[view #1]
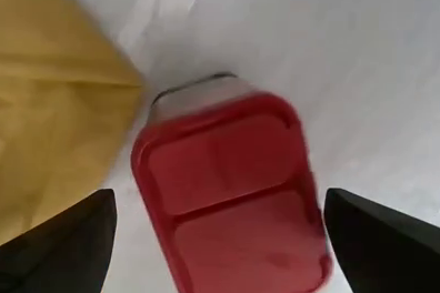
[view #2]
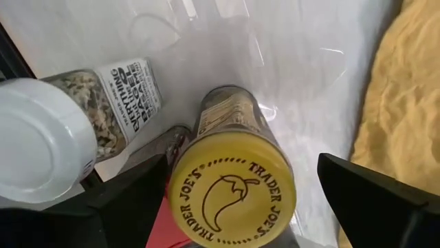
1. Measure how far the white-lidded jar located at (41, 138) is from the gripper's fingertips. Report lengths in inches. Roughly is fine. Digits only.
3
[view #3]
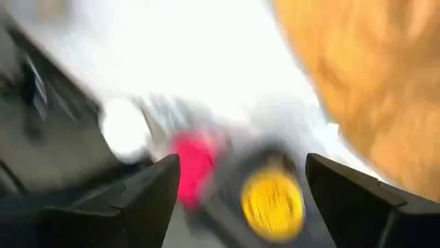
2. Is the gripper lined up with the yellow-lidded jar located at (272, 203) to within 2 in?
No
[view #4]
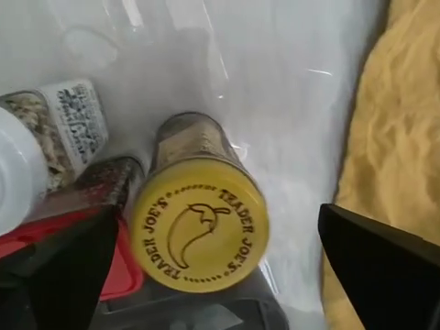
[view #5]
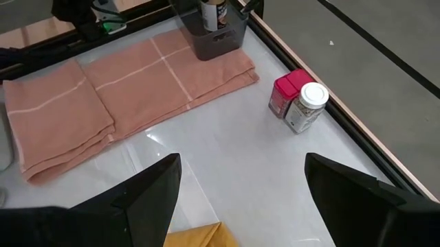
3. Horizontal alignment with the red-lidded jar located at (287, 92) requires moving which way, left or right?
right
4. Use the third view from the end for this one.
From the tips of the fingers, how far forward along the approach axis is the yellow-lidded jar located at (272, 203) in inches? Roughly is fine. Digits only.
2
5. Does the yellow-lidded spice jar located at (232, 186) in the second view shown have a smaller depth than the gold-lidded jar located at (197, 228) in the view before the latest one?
Yes
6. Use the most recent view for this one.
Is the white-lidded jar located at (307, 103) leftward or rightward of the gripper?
right
